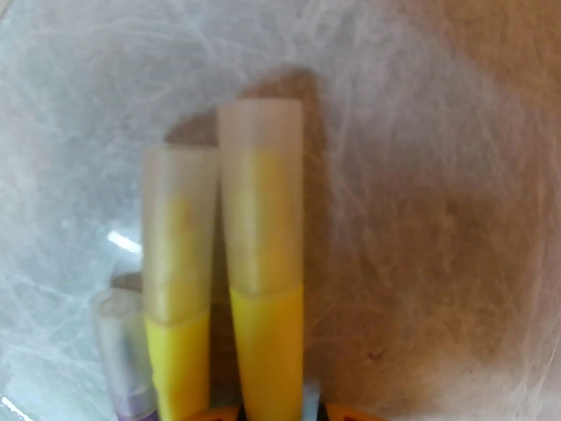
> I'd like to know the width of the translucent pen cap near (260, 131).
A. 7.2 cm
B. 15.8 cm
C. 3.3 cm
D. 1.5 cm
D. 1.5 cm
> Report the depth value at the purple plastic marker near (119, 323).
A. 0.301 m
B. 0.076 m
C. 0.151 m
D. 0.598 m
B. 0.076 m
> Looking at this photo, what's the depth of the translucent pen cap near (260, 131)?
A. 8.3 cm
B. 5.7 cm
B. 5.7 cm
